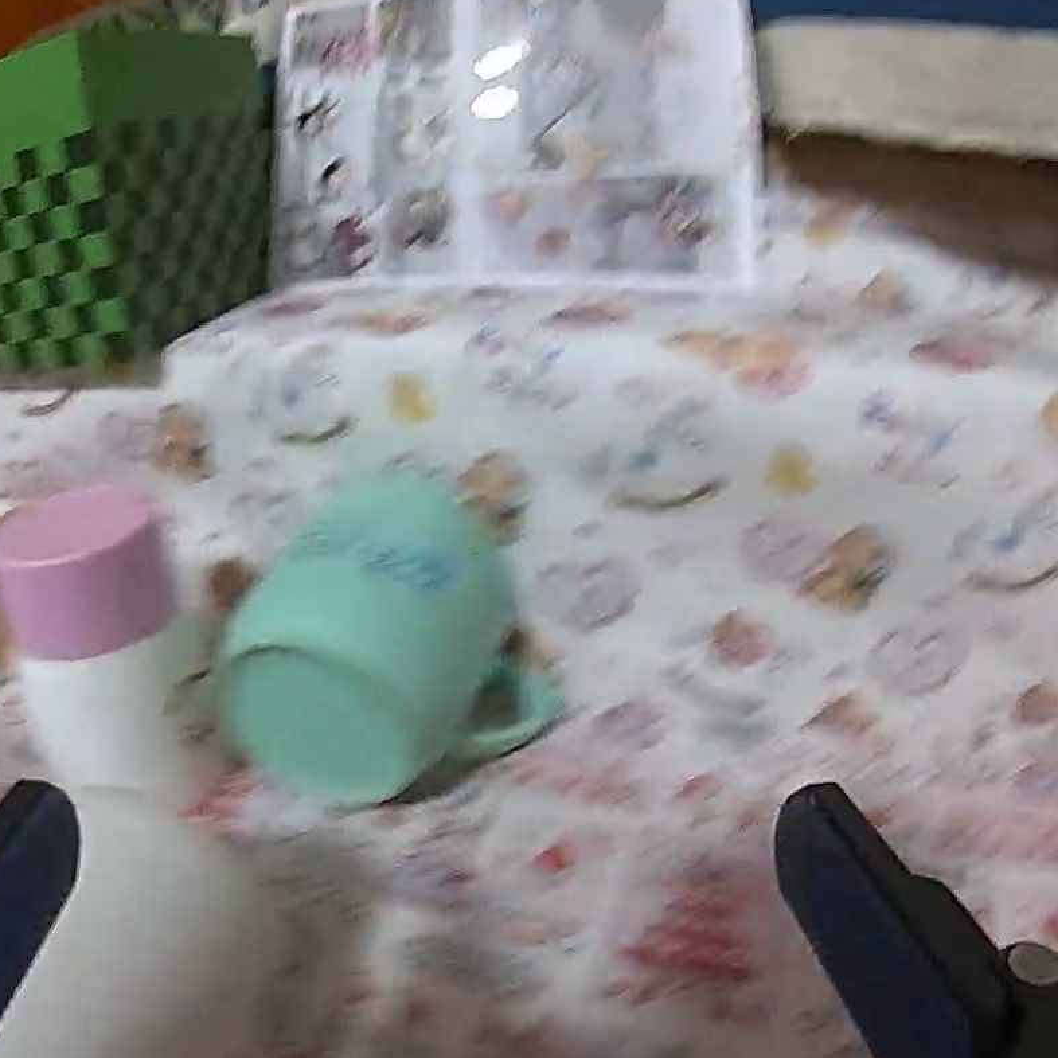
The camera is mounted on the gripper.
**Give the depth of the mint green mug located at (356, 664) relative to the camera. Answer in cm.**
About 24.3 cm.

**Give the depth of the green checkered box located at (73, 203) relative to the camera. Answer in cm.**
About 27.2 cm.

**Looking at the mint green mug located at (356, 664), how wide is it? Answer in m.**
Roughly 0.114 m.

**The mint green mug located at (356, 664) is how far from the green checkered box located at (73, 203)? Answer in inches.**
That's roughly 8.0 in.

